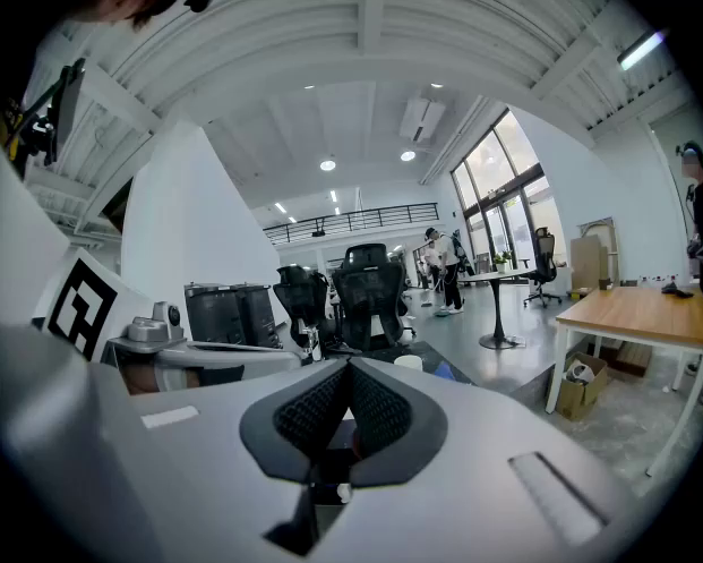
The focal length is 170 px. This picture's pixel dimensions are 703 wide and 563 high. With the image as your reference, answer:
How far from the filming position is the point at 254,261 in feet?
10.151

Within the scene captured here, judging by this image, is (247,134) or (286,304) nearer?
(286,304)

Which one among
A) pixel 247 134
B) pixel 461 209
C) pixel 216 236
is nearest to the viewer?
pixel 216 236

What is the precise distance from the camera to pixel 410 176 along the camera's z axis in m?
5.582

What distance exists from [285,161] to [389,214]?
408.7 cm

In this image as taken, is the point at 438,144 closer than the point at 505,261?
No

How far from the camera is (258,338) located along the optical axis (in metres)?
1.922

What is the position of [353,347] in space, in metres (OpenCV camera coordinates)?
(0.017, 0.502, 1.258)

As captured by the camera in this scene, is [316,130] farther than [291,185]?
No

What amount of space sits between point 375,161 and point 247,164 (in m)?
4.407

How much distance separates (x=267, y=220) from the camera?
19.575 ft

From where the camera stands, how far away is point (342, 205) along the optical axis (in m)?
5.976

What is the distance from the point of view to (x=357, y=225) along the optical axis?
19.791 feet

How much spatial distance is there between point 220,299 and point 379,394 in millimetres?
1688

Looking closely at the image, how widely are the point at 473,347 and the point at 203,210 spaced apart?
368.1 centimetres

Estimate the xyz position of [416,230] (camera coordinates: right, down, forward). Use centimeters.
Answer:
(234.5, -184.5, 582.0)

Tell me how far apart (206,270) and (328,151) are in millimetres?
5090

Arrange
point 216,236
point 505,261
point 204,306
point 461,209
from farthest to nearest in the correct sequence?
point 461,209
point 216,236
point 505,261
point 204,306

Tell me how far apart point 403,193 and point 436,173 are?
1.415m

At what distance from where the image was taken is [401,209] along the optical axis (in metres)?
5.877

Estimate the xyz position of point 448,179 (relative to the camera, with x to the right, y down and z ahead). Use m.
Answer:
(3.565, -3.709, 5.156)

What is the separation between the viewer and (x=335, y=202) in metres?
5.837

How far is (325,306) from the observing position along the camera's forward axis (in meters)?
1.622
